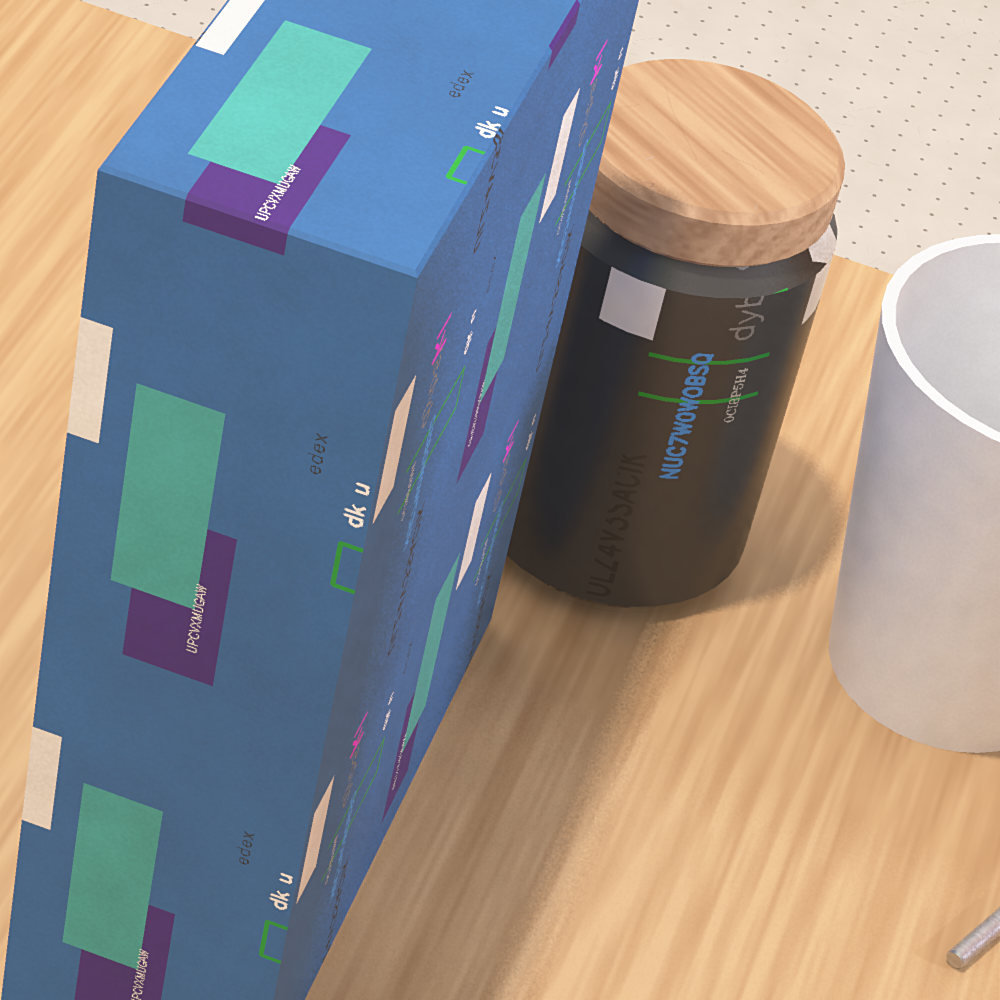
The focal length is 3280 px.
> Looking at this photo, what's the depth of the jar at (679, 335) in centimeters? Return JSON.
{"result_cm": 72.5}
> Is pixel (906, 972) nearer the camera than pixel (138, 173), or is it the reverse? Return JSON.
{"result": "pixel (138, 173)"}
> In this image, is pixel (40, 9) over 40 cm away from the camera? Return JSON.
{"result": true}
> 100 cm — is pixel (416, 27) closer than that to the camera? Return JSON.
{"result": true}
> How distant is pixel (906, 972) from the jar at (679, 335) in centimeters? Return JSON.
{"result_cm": 14.8}
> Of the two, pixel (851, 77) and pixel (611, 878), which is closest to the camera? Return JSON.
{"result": "pixel (611, 878)"}
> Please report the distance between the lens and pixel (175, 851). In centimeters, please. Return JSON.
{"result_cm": 61.7}
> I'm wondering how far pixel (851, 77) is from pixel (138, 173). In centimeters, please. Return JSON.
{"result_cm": 182.3}
